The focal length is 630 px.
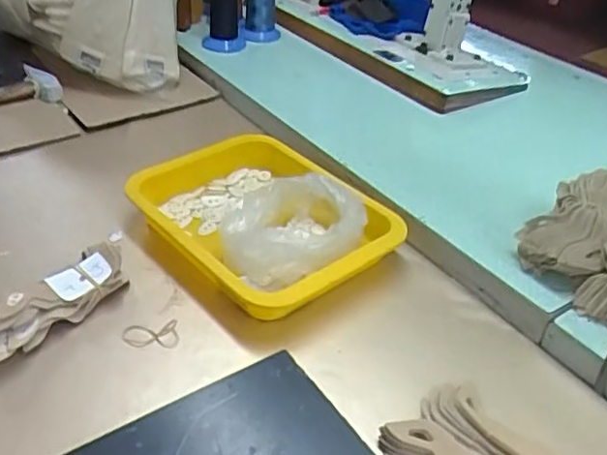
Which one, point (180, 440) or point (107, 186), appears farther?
point (107, 186)

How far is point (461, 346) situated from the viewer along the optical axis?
21.59 inches

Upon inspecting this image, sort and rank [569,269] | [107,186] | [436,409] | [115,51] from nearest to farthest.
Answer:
[436,409] < [569,269] < [107,186] < [115,51]

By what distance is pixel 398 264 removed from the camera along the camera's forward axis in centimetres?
61.2

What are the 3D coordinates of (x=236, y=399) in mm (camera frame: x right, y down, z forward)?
(-50, 128, 467)

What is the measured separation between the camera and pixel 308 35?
1115mm

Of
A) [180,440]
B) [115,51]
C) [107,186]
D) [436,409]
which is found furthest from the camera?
[115,51]

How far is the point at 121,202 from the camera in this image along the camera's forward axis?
650 mm

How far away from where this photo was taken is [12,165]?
0.75 metres

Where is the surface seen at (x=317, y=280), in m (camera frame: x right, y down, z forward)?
(0.012, 0.047, 0.556)

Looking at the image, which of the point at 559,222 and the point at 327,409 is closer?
the point at 327,409

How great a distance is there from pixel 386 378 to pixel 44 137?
21.49 inches

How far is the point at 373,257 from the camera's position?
23.27 inches

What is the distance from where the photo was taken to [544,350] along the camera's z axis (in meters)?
0.55

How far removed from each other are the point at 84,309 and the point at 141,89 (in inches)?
15.28

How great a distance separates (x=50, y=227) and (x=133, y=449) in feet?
1.06

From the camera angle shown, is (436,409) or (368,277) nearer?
(436,409)

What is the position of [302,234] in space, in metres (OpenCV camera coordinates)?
(-0.001, 0.007, 0.559)

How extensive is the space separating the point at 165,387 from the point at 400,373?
0.19 metres

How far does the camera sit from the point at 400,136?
0.93m

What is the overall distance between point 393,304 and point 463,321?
66 millimetres

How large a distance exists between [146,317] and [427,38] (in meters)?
0.69

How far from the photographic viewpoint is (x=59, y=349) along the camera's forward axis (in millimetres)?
523
